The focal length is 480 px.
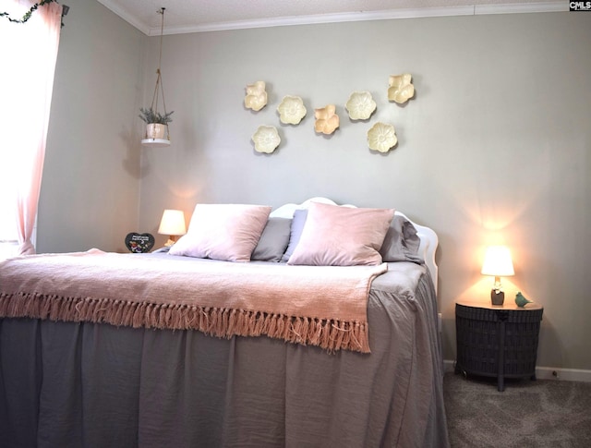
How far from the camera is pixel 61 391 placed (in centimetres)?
187

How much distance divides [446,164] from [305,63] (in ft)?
4.40

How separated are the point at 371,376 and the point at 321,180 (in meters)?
2.29

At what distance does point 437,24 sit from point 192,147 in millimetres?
2110

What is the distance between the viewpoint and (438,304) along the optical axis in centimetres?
346

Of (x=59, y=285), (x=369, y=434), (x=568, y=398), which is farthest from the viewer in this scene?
(x=568, y=398)

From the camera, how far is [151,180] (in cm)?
408

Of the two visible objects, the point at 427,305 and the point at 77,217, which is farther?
the point at 77,217

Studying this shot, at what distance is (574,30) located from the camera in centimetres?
332

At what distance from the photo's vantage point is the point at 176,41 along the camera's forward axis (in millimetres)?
4074

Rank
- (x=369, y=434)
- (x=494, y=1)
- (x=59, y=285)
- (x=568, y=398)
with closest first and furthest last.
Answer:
(x=369, y=434)
(x=59, y=285)
(x=568, y=398)
(x=494, y=1)

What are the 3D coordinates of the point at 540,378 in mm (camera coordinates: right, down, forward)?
(1666, 1048, 3287)

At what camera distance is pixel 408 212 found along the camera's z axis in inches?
139

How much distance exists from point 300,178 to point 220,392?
2.26 meters

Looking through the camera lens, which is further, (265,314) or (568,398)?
(568,398)

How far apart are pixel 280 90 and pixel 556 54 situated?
1.99 m

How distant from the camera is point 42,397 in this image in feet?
6.20

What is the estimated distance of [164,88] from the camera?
408 centimetres

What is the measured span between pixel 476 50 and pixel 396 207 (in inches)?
49.3

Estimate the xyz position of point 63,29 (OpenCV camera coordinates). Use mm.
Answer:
(-1528, -1282, 3184)

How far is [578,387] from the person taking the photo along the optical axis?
308 cm

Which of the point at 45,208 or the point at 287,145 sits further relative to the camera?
the point at 287,145

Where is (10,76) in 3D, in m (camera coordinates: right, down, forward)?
(-1.66, -0.86, 2.82)
